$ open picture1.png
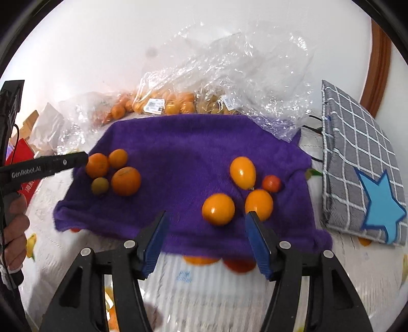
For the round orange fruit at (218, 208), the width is 3 centimetres.
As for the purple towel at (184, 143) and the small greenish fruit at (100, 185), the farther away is the purple towel.
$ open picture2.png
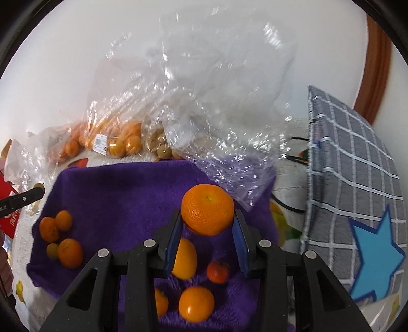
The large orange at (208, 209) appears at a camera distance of 10 centimetres.
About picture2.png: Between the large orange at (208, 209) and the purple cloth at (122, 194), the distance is 14 centimetres.
